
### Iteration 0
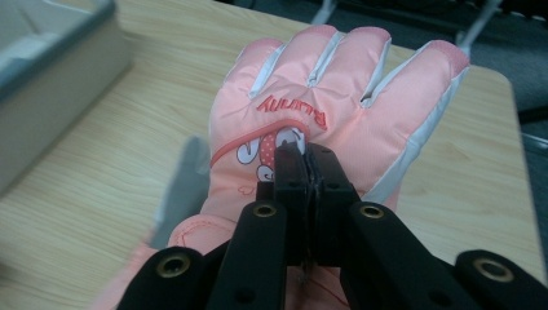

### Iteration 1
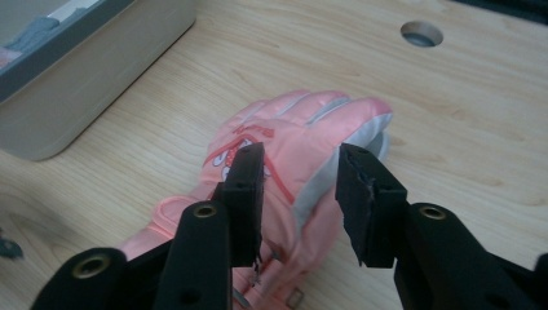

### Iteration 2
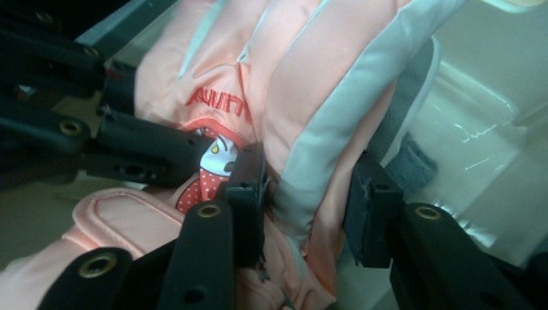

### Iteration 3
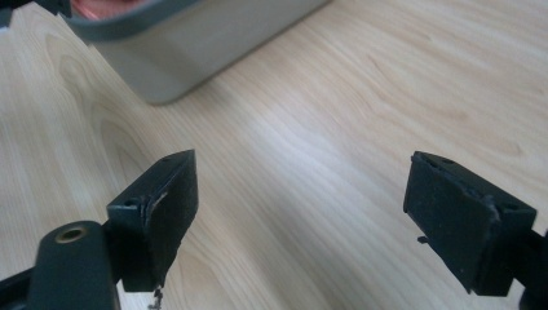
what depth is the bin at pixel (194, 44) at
22.4 cm

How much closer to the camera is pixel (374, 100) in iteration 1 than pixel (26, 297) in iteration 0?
4.7 cm

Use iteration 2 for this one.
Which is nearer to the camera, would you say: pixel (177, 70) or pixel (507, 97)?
pixel (177, 70)

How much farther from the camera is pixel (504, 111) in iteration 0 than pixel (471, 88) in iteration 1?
7.2 cm

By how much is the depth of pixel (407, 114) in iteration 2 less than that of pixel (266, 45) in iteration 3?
17.2 cm

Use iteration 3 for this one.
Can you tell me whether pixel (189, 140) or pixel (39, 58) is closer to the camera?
pixel (189, 140)

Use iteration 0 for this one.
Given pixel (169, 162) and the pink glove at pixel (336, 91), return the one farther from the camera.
pixel (169, 162)

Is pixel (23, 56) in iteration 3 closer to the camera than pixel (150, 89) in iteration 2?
no

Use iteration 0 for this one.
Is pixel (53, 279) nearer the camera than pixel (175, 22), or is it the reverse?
pixel (53, 279)

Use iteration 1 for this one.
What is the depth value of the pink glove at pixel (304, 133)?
15.9 cm

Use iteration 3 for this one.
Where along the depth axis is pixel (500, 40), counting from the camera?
25.3 cm

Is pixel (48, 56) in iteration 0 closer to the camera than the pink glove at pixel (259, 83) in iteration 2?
no

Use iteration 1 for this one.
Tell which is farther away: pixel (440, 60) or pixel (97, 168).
pixel (440, 60)

